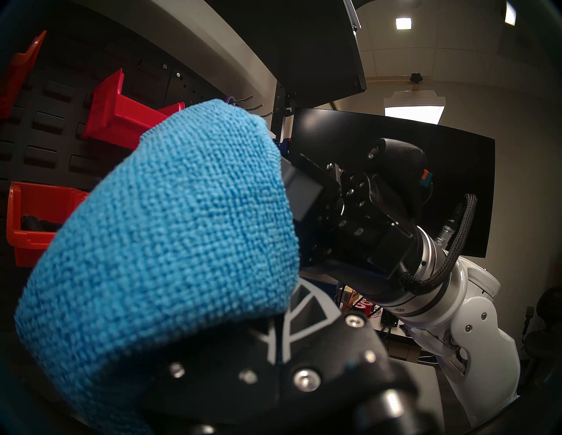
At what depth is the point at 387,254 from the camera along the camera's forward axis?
8.1 cm

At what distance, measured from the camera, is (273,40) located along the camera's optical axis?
1.768 feet

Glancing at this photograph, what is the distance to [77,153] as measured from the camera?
0.270 metres

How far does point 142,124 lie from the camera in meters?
0.240

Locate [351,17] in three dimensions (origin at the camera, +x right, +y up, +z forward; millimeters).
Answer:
(175, 498, 437)

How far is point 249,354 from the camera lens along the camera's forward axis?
6.3 centimetres

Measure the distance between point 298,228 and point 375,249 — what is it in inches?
2.02

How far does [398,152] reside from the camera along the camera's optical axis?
140mm

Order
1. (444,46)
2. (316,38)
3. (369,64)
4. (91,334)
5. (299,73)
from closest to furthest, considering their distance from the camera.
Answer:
(91,334) → (316,38) → (299,73) → (444,46) → (369,64)

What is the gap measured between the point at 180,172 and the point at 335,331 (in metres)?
0.074

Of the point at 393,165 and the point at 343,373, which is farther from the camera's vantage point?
the point at 393,165

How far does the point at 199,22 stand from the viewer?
1.755ft

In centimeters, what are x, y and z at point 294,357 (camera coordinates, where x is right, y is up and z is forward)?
(0.4, -4.3, 6.3)

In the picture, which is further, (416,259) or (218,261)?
(416,259)

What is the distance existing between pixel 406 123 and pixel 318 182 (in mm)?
591

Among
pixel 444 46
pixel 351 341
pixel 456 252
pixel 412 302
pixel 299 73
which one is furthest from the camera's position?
pixel 444 46

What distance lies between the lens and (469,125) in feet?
5.927

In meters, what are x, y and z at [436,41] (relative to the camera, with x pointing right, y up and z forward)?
(1.384, 1.566, 1.449)

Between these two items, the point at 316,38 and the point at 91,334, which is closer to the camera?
the point at 91,334

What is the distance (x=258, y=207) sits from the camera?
2.85 inches

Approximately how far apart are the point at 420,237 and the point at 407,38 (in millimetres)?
2378

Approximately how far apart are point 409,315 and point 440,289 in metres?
0.036
